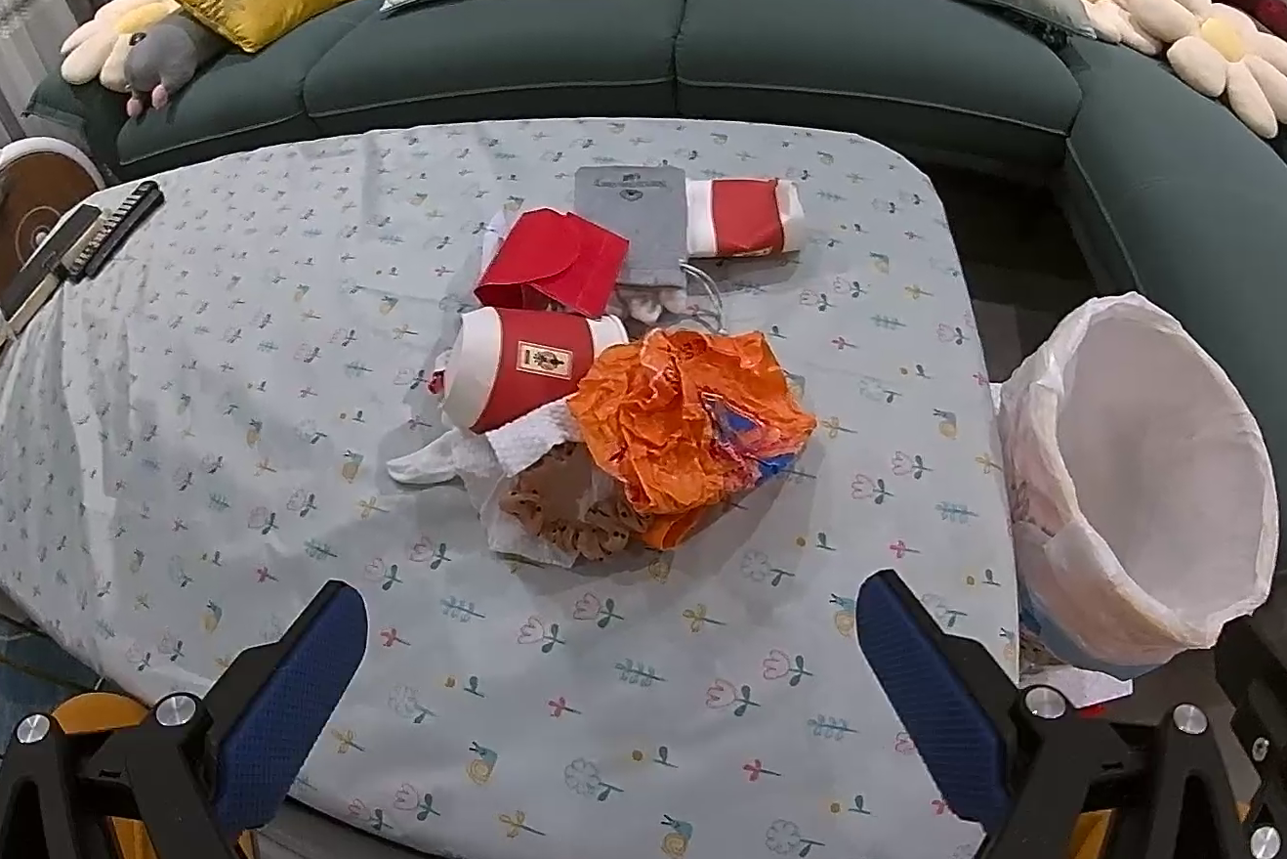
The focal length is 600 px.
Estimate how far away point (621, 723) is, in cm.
25.3
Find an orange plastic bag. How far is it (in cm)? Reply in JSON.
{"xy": [688, 414], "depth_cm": 25.9}
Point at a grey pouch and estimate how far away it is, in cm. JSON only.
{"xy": [640, 202], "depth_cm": 38.3}
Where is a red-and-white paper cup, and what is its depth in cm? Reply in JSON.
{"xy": [731, 216], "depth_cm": 39.1}
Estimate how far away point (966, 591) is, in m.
0.263
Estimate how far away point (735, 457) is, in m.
0.262
